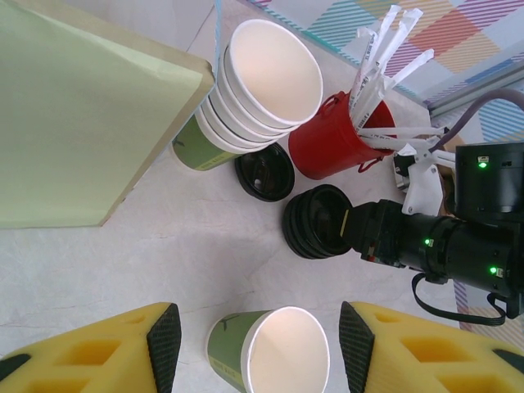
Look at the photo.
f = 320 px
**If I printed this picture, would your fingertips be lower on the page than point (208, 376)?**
No.

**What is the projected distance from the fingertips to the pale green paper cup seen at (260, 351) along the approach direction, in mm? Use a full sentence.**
Along the tool axis, the pale green paper cup seen at (260, 351) sits beyond the tool tip by 170 millimeters.

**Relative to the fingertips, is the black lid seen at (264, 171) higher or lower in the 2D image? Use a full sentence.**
In the 2D image, the black lid seen at (264, 171) appears higher than the fingertips.

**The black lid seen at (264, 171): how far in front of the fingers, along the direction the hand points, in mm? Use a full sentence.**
Moving straight along its axis, the tool tip reaches the level of the black lid seen at (264, 171) after 333 millimeters.

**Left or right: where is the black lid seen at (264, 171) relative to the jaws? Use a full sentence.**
With the gripper as reference, the black lid seen at (264, 171) sits to the right.

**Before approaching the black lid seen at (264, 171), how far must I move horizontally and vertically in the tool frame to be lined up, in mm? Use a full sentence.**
The alignment correction needed for the black lid seen at (264, 171) in the tool frame is 10 millimeters right and 85 millimeters down.

